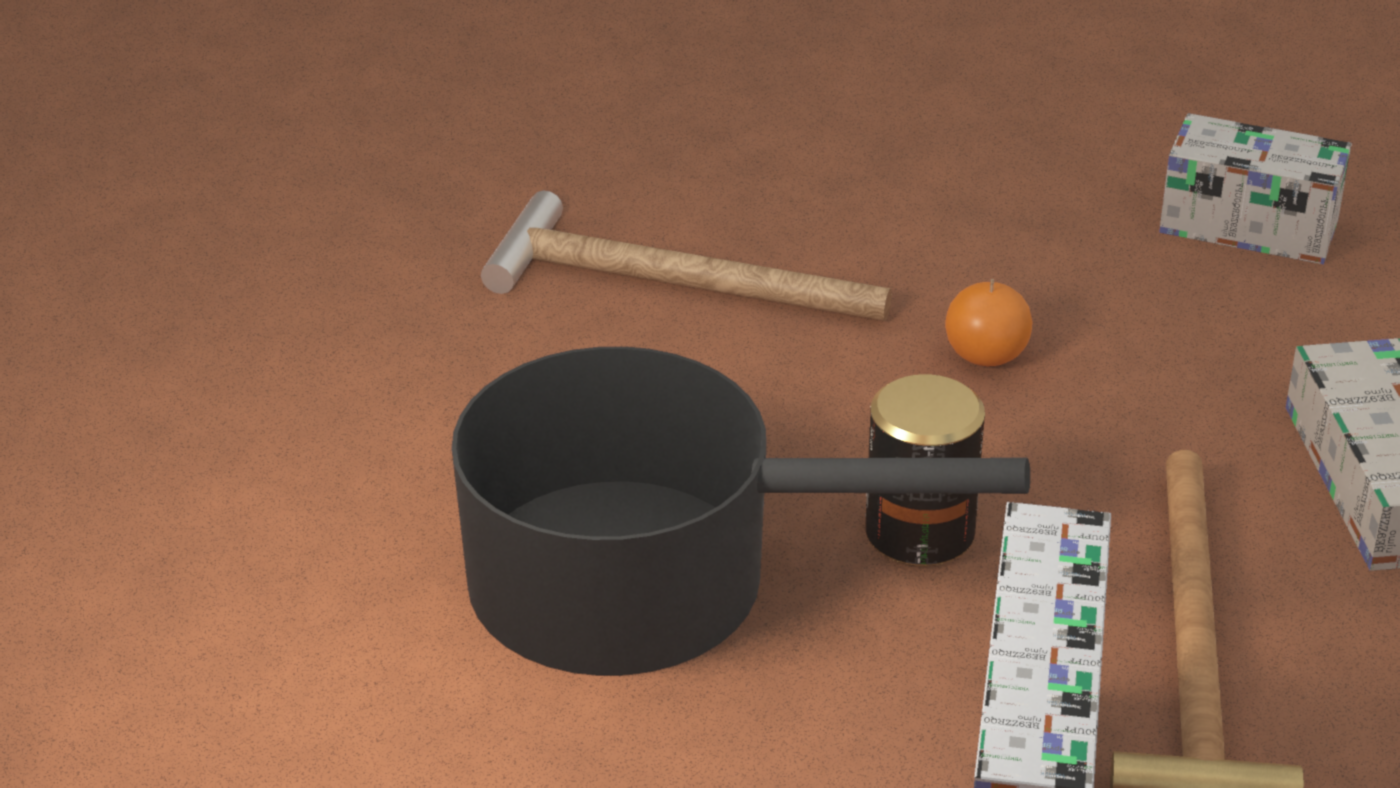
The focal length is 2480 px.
<question>Is the pot located at [633, 477] less than 0.8 m out from the lens?
(A) No
(B) Yes</question>
<answer>(A)</answer>
<question>What's the depth of the can located at [924, 433] in this frame?
(A) 2.68 m
(B) 1.59 m
(C) 4.53 m
(D) 7.65 m</question>
<answer>(B)</answer>
<question>quick q: the hammer located at [1195, 661] under 0.78 m from the cam?
(A) No
(B) Yes</question>
<answer>(A)</answer>
<question>distance from camera to the surface at [1310, 443]?
(A) 1.74 m
(B) 5.99 m
(C) 3.23 m
(D) 0.94 m</question>
<answer>(A)</answer>
